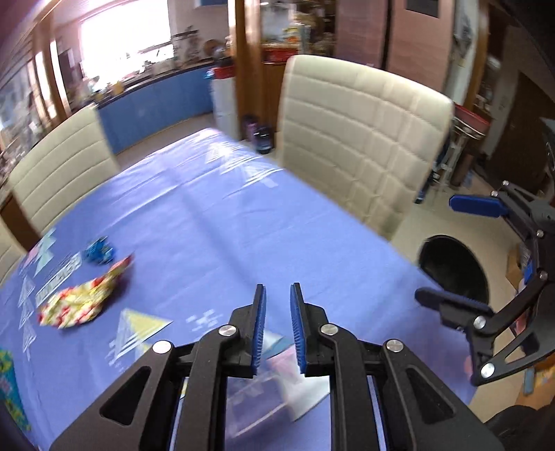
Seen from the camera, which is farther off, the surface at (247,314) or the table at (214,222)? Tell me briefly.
That would be the table at (214,222).
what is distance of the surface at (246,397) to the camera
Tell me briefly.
Maybe 16.2 cm.
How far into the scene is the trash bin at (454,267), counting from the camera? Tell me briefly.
Maybe 38.0 cm.
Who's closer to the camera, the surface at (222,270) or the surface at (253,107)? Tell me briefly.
That's the surface at (222,270).
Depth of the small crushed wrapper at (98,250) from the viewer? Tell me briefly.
Roughly 23.3 cm.
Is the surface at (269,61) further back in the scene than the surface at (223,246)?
Yes
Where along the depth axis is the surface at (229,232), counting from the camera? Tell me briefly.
It's 28.3 cm away.
